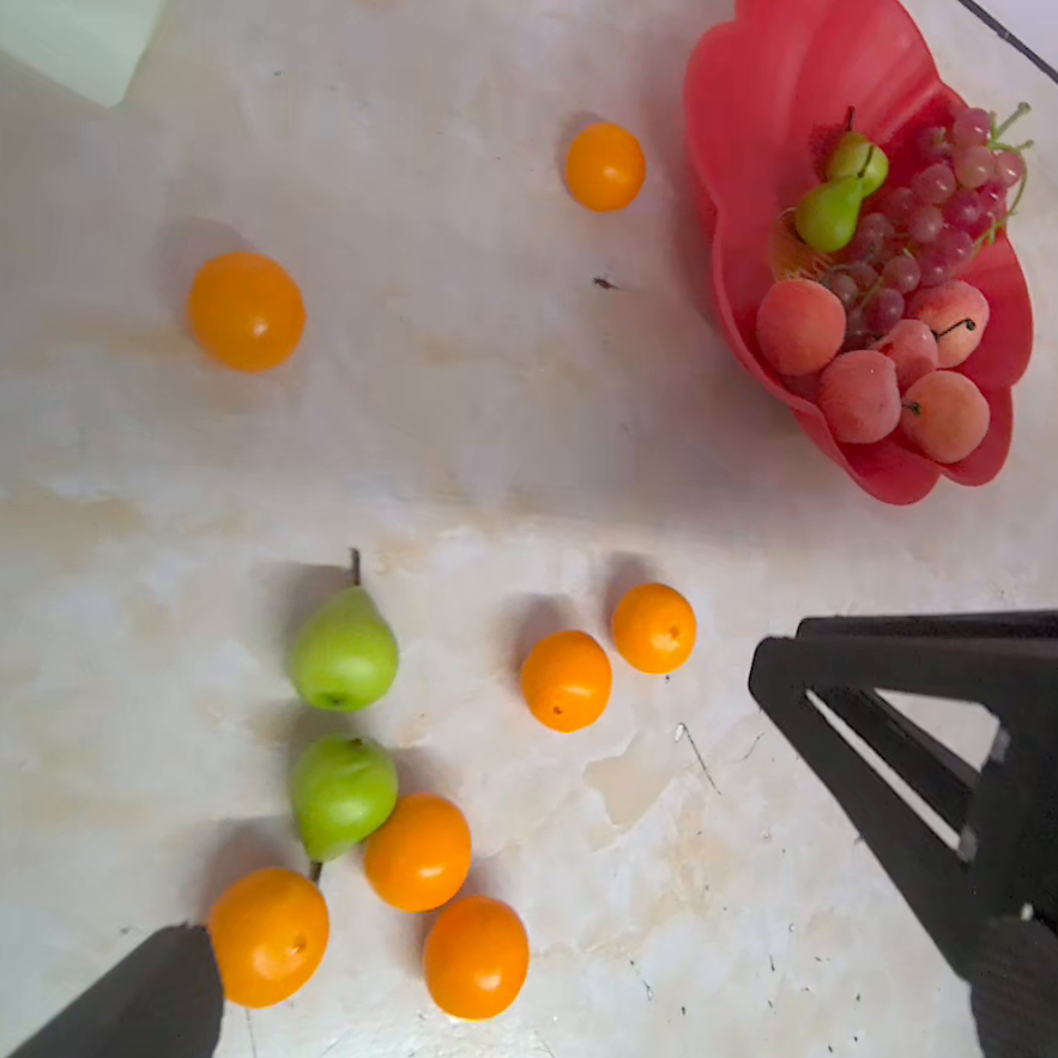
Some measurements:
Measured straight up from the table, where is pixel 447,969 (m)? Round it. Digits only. 0.02
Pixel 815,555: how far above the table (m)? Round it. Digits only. 0.00
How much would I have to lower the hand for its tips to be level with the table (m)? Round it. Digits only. 0.18
